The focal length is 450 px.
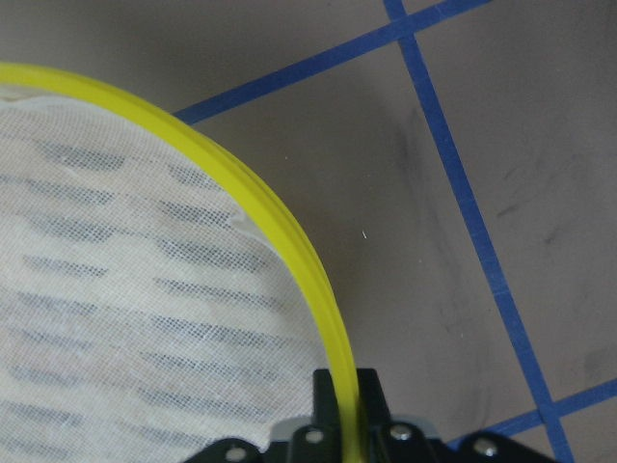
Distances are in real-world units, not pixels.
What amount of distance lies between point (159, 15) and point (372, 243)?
179 millimetres

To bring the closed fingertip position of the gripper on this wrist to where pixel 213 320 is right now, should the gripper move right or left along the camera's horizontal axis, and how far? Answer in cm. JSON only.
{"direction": "left", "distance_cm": 4.6}

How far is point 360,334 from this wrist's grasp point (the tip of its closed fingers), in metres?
0.102

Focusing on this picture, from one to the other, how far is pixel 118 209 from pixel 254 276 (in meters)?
0.052

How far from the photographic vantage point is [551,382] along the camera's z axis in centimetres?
25.9

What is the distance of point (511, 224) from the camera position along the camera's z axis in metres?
0.256

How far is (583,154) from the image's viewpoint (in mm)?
253

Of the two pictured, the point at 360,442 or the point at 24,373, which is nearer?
the point at 360,442

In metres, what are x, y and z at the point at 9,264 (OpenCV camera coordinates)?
(-0.111, 0.013, 0.162)

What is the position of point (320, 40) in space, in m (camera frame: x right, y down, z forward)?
(0.004, -0.107, 0.253)

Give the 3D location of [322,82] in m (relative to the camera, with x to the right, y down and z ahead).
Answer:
(0.005, -0.084, 0.254)

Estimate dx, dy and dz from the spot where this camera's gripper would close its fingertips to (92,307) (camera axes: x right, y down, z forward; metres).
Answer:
(-0.092, -0.031, 0.003)

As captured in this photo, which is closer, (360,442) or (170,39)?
(360,442)

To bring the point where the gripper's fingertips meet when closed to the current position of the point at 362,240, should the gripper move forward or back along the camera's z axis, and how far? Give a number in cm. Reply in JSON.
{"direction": "forward", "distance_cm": 9.8}

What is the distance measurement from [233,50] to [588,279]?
0.243 metres

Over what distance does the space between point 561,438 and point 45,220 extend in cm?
29.0

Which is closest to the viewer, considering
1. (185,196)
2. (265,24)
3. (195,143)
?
(195,143)

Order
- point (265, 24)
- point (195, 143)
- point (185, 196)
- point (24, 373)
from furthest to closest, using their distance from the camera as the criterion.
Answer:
point (265, 24), point (24, 373), point (185, 196), point (195, 143)

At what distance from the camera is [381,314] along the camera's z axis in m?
0.260

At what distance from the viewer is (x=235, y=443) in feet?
0.350

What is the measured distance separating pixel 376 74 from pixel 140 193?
15.9 centimetres

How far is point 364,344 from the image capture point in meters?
0.261

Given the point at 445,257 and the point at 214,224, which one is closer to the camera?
the point at 214,224

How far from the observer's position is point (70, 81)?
125 mm

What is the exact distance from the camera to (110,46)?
0.256 meters

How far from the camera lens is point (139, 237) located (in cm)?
15.4

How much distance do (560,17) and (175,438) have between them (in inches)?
11.31
